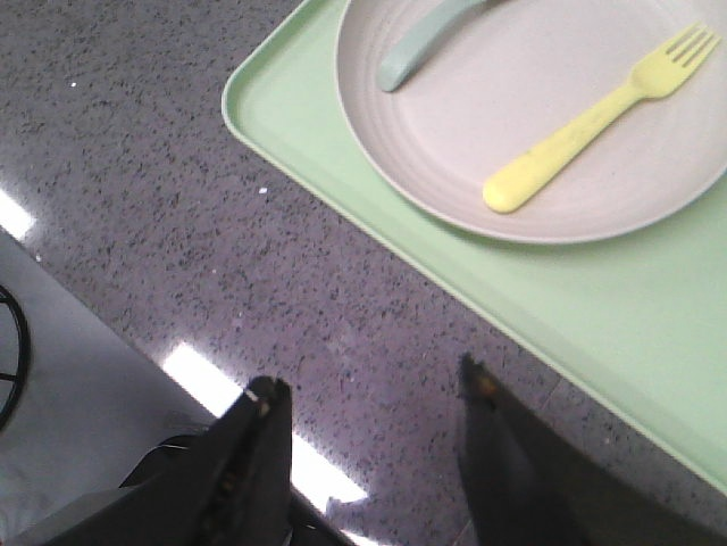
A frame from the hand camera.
The spot at (496, 437) is at a depth of 9 cm.
The z-distance from the camera to the spot at (77, 441) is 112 cm.
Checking the spot at (207, 75) against the spot at (708, 503), the one with less depth is the spot at (708, 503).
From the viewpoint of this photo, the fork seen at (596, 114) is 31 cm away.
